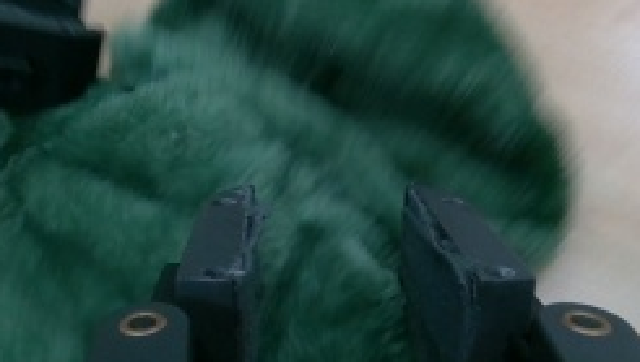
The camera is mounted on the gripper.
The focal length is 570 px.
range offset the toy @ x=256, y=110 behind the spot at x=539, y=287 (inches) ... 1.0
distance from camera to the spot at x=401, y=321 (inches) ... 4.0
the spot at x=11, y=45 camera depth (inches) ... 5.5
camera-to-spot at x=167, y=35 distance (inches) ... 7.3
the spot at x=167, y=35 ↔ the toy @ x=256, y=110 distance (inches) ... 1.9
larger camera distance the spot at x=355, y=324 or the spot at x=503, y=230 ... spot at x=503, y=230
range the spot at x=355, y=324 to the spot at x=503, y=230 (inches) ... 2.0
